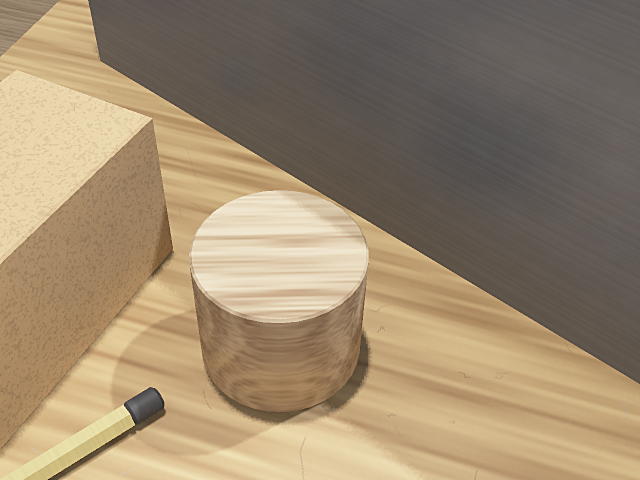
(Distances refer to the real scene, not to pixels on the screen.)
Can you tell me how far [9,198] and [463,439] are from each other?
0.14 metres

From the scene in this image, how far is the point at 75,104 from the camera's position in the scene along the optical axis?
24.3cm

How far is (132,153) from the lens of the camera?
0.24 meters

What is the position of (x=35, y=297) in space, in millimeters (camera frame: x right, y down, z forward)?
(-76, 15, 218)

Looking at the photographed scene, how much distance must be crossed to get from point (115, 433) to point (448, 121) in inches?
5.13

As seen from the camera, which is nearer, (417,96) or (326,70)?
(417,96)

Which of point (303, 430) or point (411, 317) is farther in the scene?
point (411, 317)

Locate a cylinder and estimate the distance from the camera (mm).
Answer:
(279, 298), 212 mm

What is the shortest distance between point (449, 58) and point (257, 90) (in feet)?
0.29

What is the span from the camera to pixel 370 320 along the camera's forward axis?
0.26 m

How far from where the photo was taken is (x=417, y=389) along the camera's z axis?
24.5 cm

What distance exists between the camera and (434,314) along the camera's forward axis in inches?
10.44

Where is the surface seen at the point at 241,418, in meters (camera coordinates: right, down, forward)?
(-0.023, 0.052, 0.237)

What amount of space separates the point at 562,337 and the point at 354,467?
8.1 cm

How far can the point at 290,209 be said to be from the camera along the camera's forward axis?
9.24 inches

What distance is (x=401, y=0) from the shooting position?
22.7cm

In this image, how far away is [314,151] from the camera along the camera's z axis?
29.2 centimetres

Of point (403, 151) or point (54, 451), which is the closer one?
point (54, 451)
